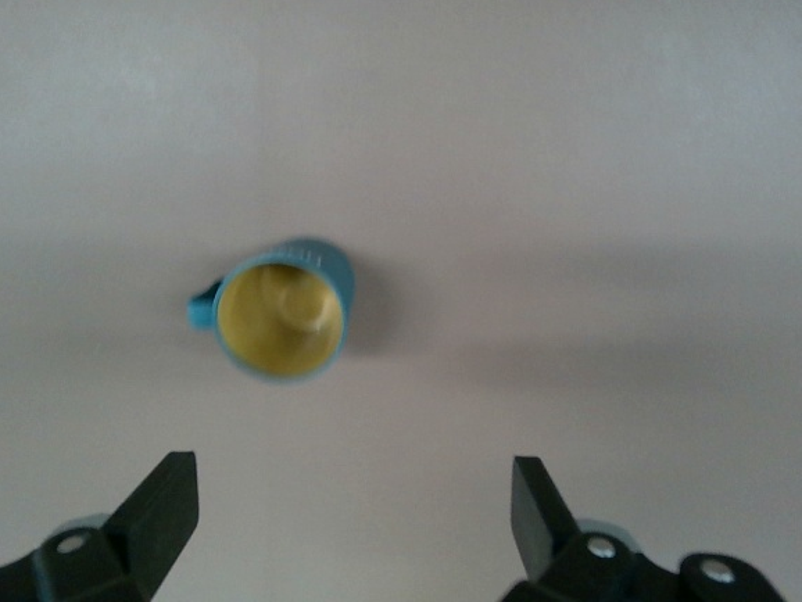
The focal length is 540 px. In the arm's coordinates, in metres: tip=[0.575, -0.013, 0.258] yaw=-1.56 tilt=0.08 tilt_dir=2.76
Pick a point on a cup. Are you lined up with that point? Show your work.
Cup: at (275, 314)
Going straight down, the gripper lands at: (388, 284)
Gap right in the picture ≈ -0.090 m
Gap up in the picture ≈ -0.024 m
Picture right, in the arm's axes = (cos(yaw), sin(yaw)) = (cos(-1.56), sin(-1.56)) = (0.011, -1.000)
Picture up, in the arm's axes = (-sin(yaw), cos(yaw)) = (1.000, 0.011)
Move = gap right × picture right + gap up × picture up = -0.090 × (0.011, -1.000) + (-0.024) × (1.000, 0.011) = (-0.025, 0.090) m
New position = tip + move = (0.575, -0.013) + (-0.025, 0.090) = (0.550, 0.077) m
Length of the move = √((-0.025)² + 0.090²) = 0.093 m
Lined up (within 0.02 m)? 0.093 ≥ 0.02, so no
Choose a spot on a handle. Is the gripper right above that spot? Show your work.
Handle: at (201, 303)
Going straight down, the gripper lands at: (388, 284)
Gap right in the picture ≈ -0.123 m
Gap up in the picture ≈ 0.001 m
Picture right, in the arm's axes = (cos(yaw), sin(yaw)) = (cos(-1.56), sin(-1.56)) = (0.011, -1.000)
Picture up, in the arm's axes = (-sin(yaw), cos(yaw)) = (1.000, 0.011)
Move = gap right × picture right + gap up × picture up = -0.123 × (0.011, -1.000) + 0.001 × (1.000, 0.011) = (0.000, 0.123) m
New position = tip + move = (0.575, -0.013) + (0.000, 0.123) = (0.575, 0.110) m
Length of the move = √(0.000² + 0.123²) = 0.123 m
Lined up (within 0.02 m)? 0.123 ≥ 0.02, so no
